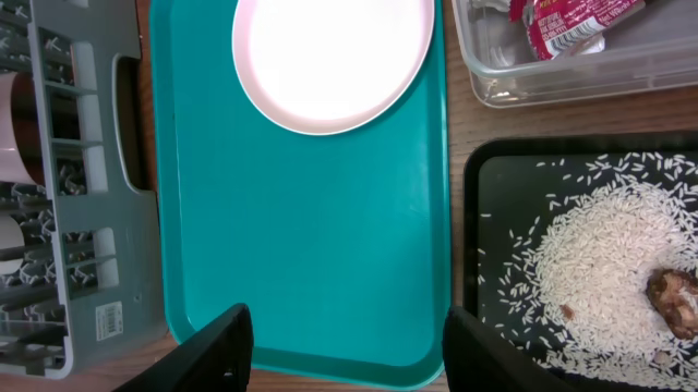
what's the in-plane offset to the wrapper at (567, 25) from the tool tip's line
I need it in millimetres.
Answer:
Right: 135 mm / up: 76 mm.
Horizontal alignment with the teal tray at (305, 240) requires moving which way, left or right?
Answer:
Left.
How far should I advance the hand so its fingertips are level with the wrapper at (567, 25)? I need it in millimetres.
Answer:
168 mm.
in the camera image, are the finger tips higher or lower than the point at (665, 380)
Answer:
Higher.
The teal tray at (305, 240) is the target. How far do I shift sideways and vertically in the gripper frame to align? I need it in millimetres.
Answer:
Left: 40 mm / down: 109 mm.
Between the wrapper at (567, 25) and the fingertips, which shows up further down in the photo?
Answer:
The fingertips.
